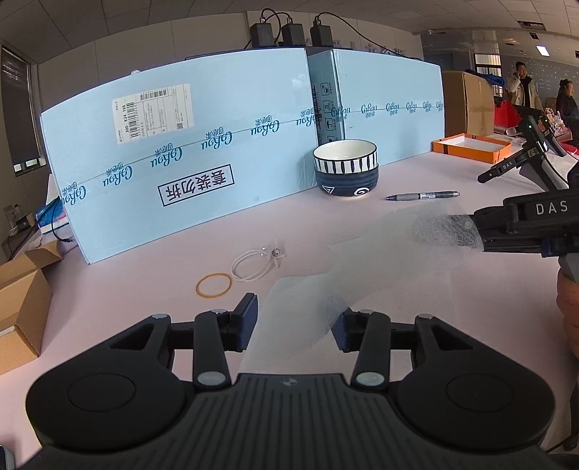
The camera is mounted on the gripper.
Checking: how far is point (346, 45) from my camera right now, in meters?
4.368 m
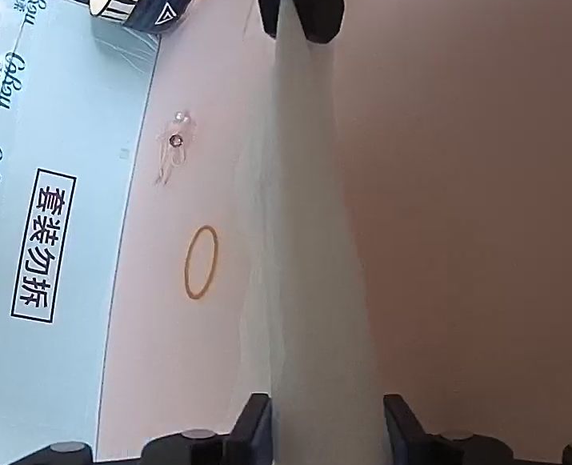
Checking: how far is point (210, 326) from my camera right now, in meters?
0.318 m
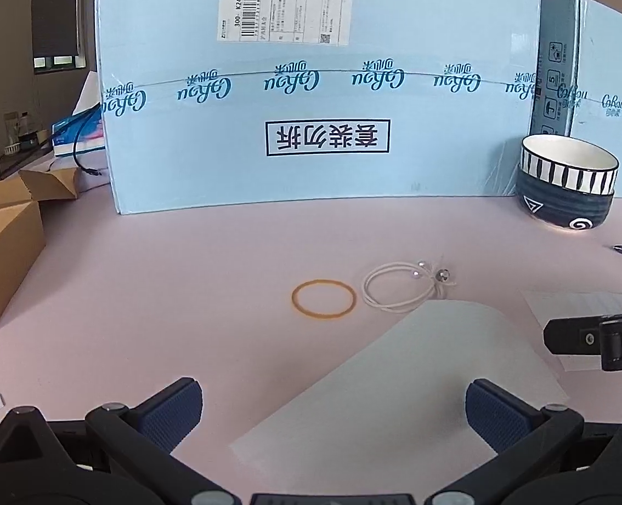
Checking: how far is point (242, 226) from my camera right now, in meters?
0.387 m
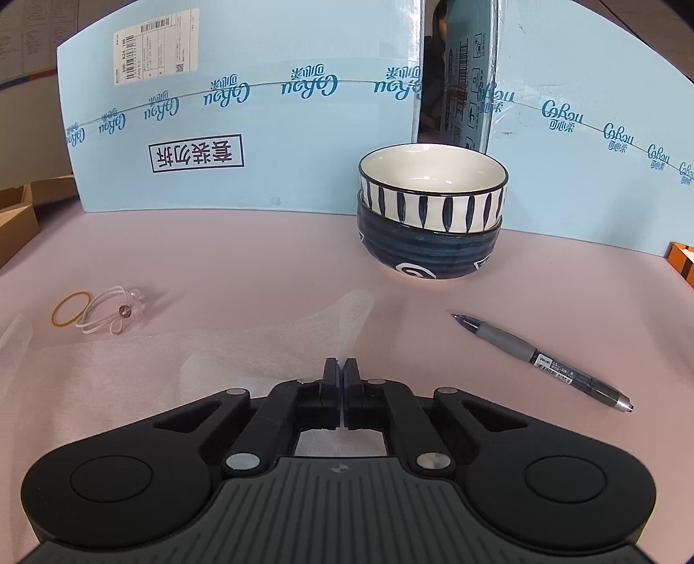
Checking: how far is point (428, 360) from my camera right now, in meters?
0.180 m
